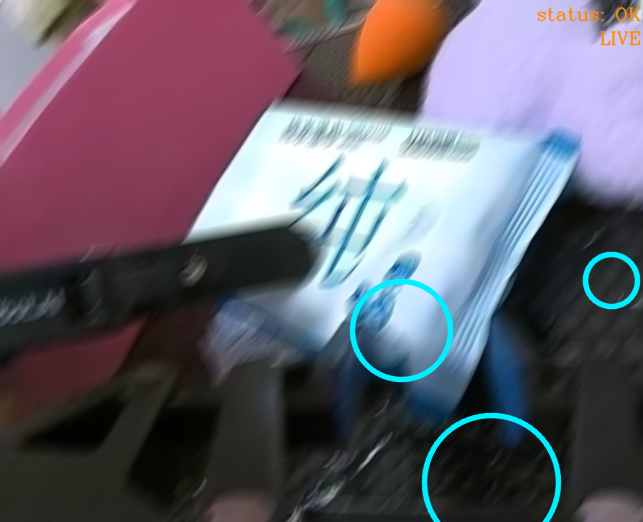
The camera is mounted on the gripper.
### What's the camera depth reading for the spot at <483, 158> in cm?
16.0 centimeters

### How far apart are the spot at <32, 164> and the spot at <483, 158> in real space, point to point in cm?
21.9 centimeters

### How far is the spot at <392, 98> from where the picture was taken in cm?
29.5 centimeters

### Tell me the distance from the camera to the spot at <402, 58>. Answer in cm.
28.2 centimeters

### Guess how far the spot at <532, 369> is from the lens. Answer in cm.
10.7 centimeters

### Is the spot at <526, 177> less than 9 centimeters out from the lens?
No

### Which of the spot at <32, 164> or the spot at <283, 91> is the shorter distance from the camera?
The spot at <32, 164>

